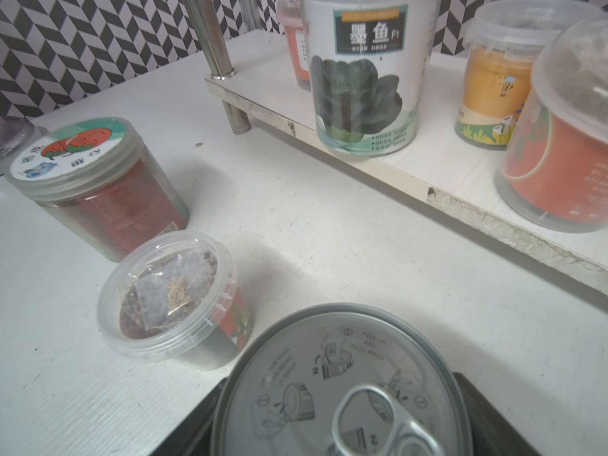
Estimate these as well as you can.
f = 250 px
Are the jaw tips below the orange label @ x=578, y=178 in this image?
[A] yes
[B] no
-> [A]
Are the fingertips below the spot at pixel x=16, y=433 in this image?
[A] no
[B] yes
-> [A]
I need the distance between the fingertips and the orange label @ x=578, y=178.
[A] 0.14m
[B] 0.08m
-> [A]
